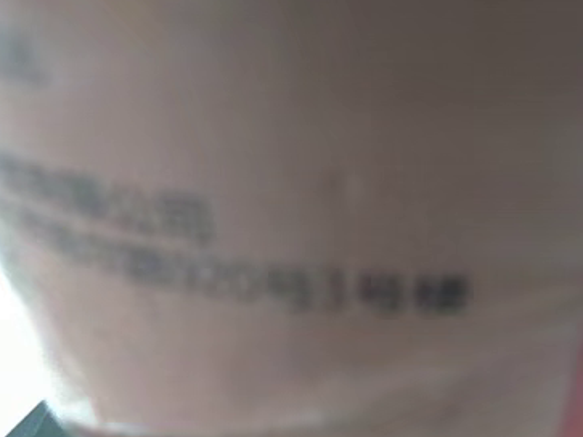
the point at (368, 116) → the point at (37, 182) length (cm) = 3.1
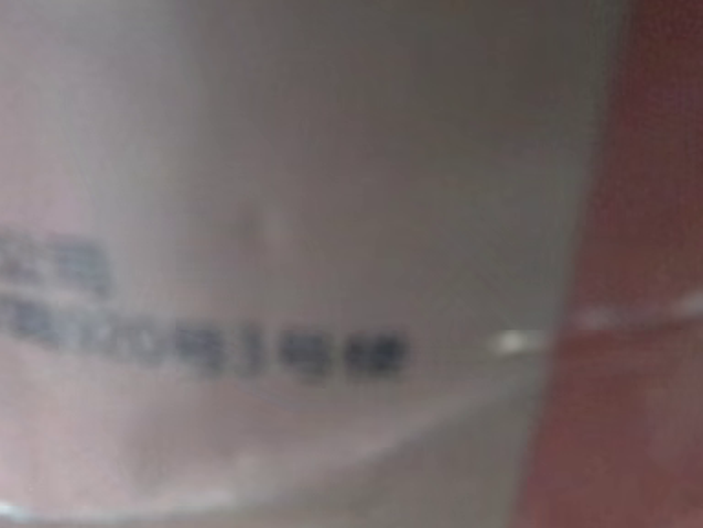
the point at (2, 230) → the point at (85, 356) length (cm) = 1.4
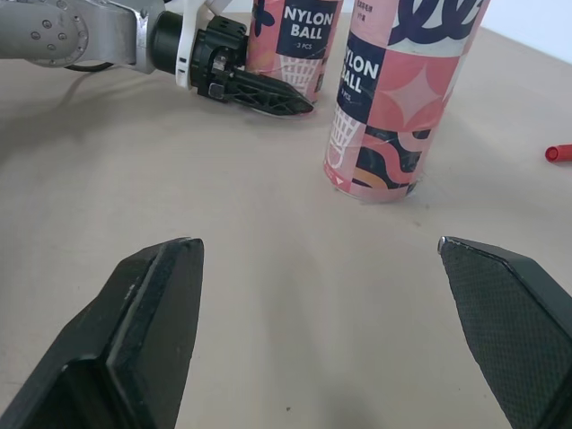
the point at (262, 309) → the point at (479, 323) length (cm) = 10.5
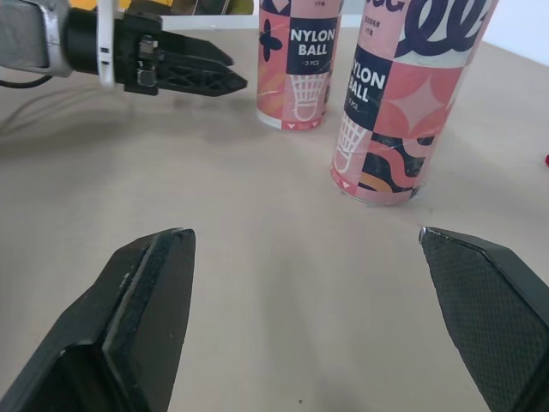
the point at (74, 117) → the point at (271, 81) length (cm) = 18.3
